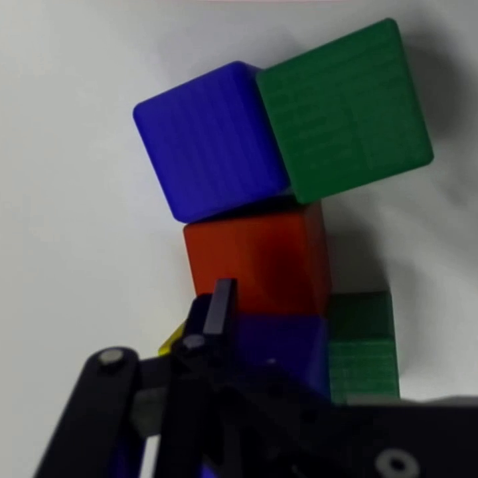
1. need width of the green block at (x=340, y=101)
In m, please.
approx. 0.049 m
2. To grasp the blue cube at (x=202, y=123), what opening width is needed? In m, please.
approx. 0.049 m
3. What's the straight distance from the blue cube at (x=202, y=123) over to the green cube at (x=361, y=330)? In m, please.
approx. 0.102 m
4. Please report the distance between the lens and the green block at (x=340, y=101). In m, please.
approx. 0.156 m
5. depth of the blue cube at (x=202, y=123)
In m, please.
approx. 0.169 m
